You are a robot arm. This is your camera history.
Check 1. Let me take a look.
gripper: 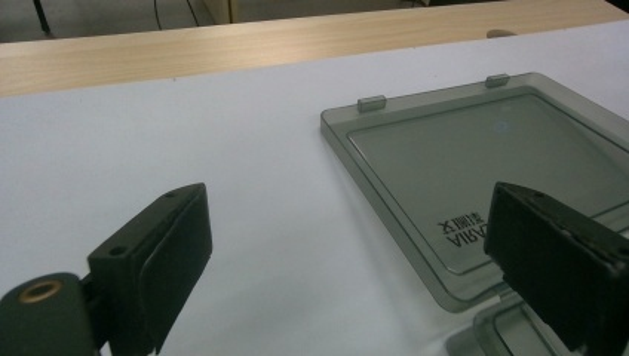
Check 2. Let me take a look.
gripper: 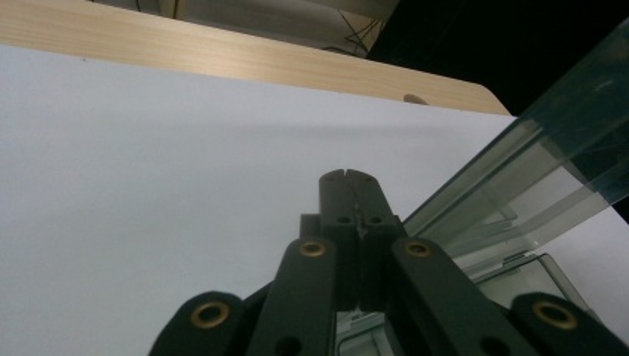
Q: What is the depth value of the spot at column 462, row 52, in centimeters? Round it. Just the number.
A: 118
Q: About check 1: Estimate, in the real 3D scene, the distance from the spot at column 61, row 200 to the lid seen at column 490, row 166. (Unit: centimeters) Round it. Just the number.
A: 25
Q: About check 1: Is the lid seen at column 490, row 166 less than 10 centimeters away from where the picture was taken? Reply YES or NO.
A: NO
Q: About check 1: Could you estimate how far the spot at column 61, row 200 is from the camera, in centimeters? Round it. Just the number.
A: 16
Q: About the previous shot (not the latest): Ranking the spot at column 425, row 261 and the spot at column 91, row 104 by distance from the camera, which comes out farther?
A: spot at column 91, row 104
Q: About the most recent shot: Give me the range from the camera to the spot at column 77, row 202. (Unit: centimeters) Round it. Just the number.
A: 15
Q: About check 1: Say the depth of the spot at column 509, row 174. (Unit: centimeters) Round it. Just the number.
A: 21
